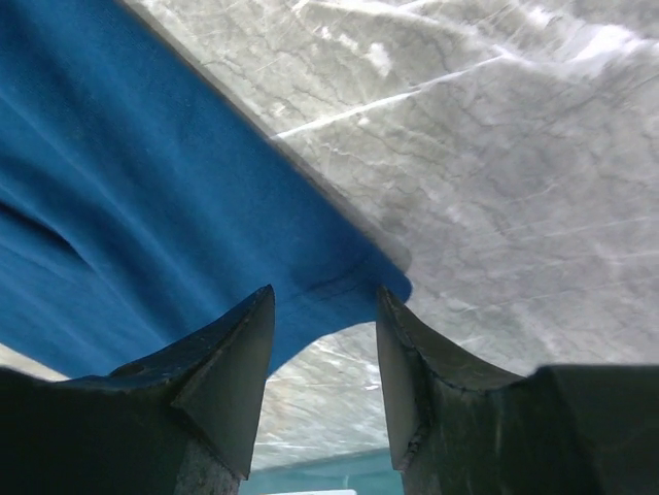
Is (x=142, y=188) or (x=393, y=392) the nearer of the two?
(x=393, y=392)

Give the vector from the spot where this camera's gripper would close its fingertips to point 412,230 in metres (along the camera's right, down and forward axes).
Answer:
(0.033, -0.024, 0.000)

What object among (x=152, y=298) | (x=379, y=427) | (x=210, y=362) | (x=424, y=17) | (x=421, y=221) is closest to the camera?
(x=210, y=362)

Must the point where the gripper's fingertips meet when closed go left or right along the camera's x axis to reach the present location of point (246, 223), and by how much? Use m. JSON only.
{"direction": "left", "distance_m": 0.029}

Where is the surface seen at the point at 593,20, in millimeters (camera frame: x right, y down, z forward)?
(63, -55, 98)

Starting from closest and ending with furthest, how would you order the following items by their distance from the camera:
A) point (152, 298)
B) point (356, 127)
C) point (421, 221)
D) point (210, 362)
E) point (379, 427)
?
point (210, 362) < point (356, 127) < point (421, 221) < point (152, 298) < point (379, 427)

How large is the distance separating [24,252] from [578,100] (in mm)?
214

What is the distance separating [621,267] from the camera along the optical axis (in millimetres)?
148

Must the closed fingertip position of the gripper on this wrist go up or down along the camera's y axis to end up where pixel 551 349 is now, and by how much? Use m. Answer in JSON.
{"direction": "down", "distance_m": 0.029}

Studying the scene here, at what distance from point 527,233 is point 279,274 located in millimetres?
96

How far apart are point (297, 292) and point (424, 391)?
117 millimetres

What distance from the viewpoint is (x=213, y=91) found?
0.12 m

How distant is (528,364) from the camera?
195 mm

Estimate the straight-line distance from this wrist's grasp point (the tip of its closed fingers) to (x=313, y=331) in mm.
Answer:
41

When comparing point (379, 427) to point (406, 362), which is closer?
point (406, 362)

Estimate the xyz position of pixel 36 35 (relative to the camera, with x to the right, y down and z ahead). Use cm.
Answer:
(-8.6, -6.0, 11.4)

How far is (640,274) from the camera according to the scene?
149 millimetres

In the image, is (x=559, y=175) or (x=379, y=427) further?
(x=379, y=427)

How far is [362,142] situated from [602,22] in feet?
0.22

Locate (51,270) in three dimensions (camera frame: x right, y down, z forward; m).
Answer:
(-0.128, 0.011, 0.180)

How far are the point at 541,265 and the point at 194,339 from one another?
12.6 centimetres

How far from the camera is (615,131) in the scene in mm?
115

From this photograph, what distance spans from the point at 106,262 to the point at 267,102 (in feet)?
0.31

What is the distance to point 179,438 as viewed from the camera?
2.52 inches

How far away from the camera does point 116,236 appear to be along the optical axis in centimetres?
15.9

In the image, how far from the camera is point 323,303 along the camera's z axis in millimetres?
173

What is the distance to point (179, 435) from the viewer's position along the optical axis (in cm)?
6.4
